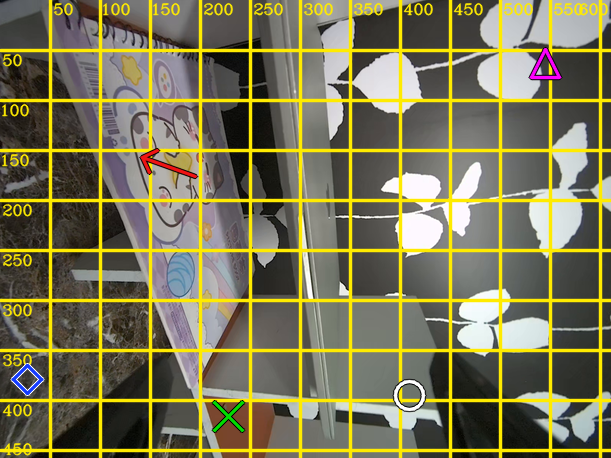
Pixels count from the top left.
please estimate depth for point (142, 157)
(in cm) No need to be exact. Its depth is about 19 centimeters.
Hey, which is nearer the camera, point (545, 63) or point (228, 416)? That would be point (228, 416).
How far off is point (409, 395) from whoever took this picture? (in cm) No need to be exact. 24 centimeters from the camera.
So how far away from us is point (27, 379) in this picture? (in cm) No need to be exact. I'd say 22 centimeters.
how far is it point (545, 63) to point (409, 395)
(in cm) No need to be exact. Around 46 centimeters.
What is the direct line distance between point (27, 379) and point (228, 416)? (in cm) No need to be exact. It comes to 20 centimeters.
